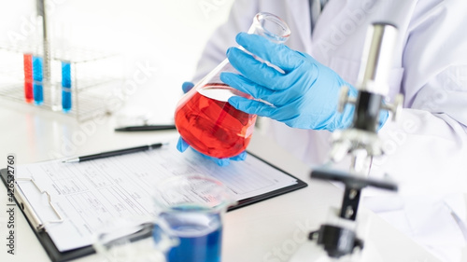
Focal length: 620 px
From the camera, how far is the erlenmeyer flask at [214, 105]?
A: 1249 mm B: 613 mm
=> B
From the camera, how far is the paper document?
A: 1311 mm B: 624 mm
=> B
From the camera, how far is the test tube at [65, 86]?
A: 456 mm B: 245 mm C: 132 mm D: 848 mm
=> D
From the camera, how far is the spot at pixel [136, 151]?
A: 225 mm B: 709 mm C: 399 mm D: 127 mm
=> B
